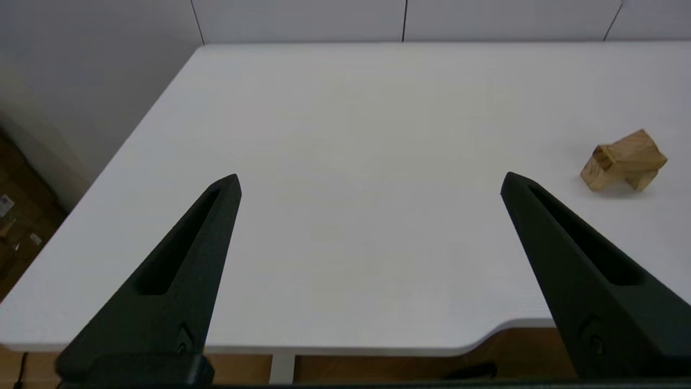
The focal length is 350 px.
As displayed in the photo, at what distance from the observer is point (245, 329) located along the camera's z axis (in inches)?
11.28

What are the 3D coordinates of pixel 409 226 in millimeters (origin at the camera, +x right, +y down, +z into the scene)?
(61, 28, 360)

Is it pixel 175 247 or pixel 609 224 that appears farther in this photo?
pixel 609 224

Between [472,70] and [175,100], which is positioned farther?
[472,70]

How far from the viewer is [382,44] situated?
67.2 centimetres

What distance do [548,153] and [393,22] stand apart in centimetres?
38.8

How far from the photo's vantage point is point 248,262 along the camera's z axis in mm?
331

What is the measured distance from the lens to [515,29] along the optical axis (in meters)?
0.662

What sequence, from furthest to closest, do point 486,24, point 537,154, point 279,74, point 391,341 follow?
point 486,24 → point 279,74 → point 537,154 → point 391,341

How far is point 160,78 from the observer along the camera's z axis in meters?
0.751

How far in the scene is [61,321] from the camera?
29.0cm

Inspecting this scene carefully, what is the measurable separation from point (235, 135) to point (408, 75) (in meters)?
0.302

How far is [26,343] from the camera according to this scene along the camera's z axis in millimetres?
279

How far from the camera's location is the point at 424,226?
1.182ft

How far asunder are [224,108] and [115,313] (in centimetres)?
49.4

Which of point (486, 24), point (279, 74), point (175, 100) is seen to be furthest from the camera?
point (486, 24)

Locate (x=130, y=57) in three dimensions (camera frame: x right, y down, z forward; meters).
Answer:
(-0.457, -0.294, 0.717)

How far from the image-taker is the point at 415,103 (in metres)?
0.522

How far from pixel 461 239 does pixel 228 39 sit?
0.603 meters

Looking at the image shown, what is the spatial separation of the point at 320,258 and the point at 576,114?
43.3 cm

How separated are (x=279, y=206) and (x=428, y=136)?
0.221 m

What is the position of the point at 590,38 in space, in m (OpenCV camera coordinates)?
(0.467, -0.312, 0.671)

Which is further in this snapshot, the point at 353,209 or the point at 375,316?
the point at 353,209
